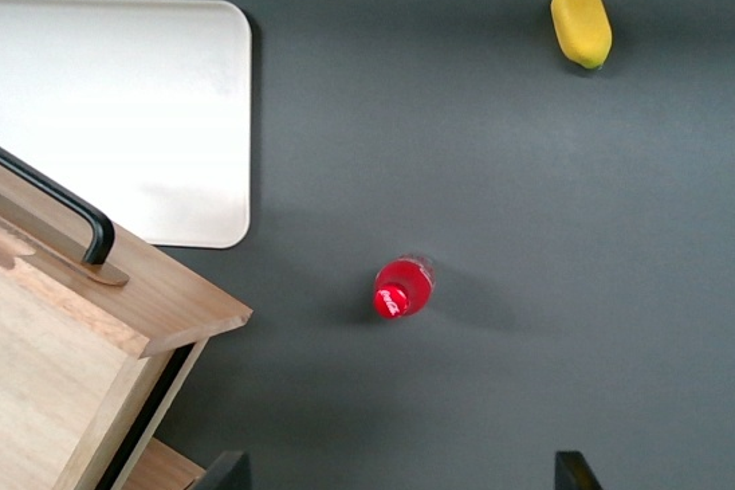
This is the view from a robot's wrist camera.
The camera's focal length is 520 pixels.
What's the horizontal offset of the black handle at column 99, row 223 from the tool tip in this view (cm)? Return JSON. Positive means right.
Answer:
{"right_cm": -20.2}
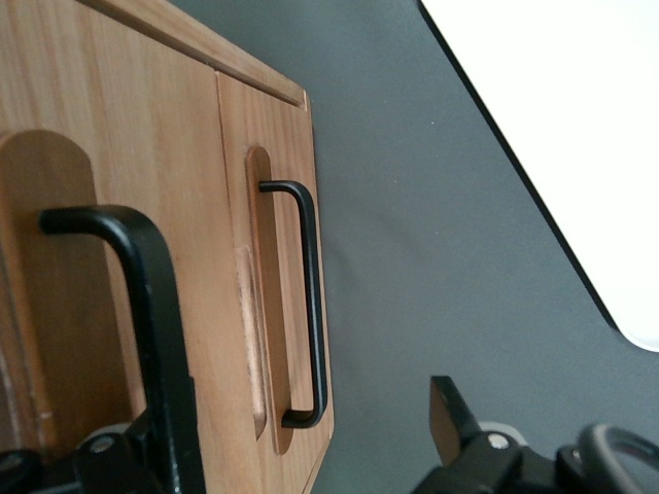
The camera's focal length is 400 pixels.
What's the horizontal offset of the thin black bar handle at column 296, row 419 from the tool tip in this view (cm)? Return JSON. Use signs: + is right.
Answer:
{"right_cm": -1.7}
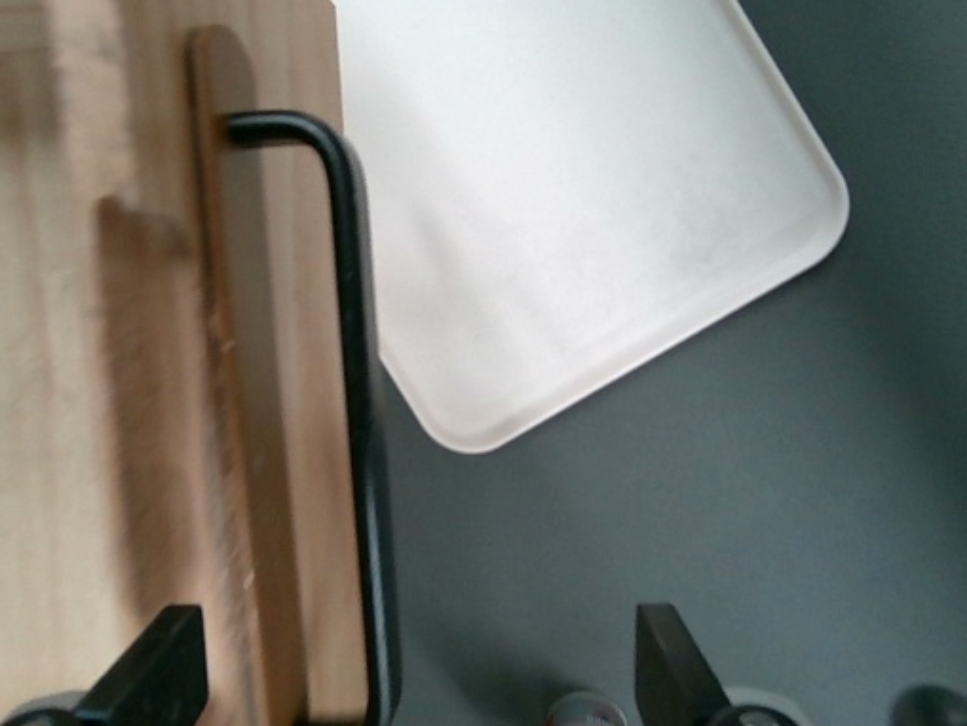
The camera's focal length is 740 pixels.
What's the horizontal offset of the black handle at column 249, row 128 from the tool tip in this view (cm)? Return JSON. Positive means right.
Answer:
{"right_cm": -4.1}
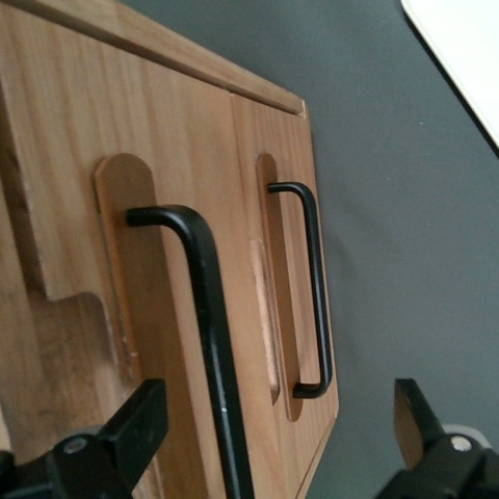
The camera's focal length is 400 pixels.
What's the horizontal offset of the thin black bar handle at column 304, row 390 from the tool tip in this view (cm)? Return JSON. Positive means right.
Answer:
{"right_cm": 1.1}
